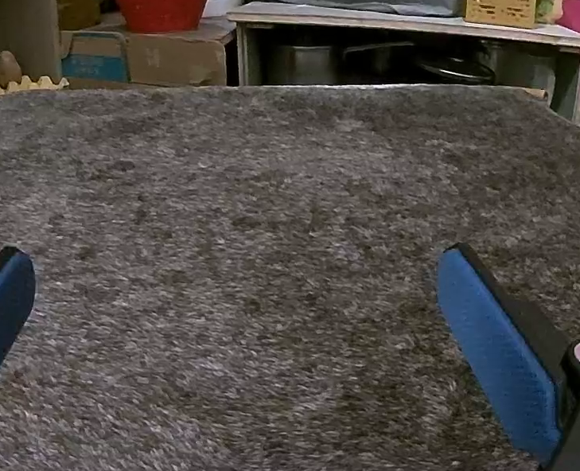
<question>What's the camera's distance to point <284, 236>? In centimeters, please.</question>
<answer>33.4 cm</answer>
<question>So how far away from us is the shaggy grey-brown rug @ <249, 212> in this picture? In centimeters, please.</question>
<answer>35.8 cm</answer>
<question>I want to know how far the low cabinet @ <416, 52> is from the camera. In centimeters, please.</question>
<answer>101.9 cm</answer>
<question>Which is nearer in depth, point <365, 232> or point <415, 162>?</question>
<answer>point <365, 232></answer>
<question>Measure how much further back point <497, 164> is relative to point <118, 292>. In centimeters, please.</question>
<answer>14.9 cm</answer>
